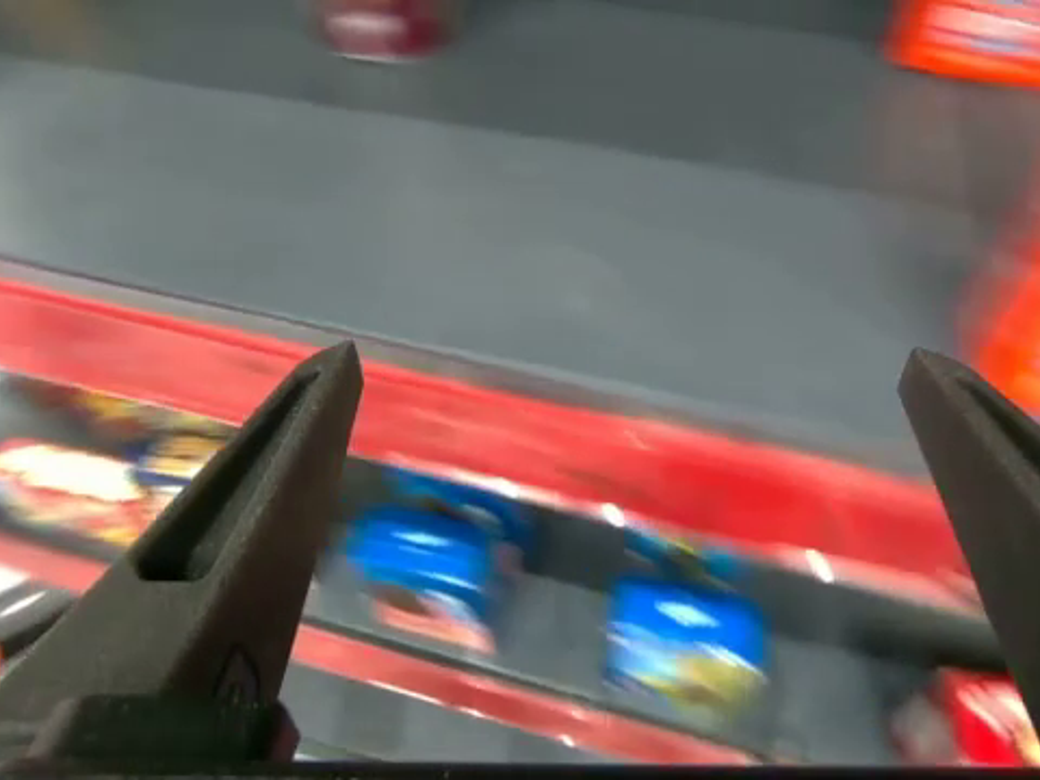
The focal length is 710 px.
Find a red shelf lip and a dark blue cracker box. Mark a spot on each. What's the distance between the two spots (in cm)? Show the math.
Red shelf lip: at (601, 733), depth ≈ 55.1 cm
Dark blue cracker box: at (687, 635), depth ≈ 44.0 cm
Gap in the image plane ≈ 12.7 cm
Depth gap = 55.1 - 44.0 = 11.1 cm
Total distance = √(gap in the image plane² + depth gap²) = √(12.7² + 11.1²) = 16.9 cm
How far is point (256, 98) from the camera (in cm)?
36.8
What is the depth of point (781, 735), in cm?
55.4
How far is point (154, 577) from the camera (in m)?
0.08
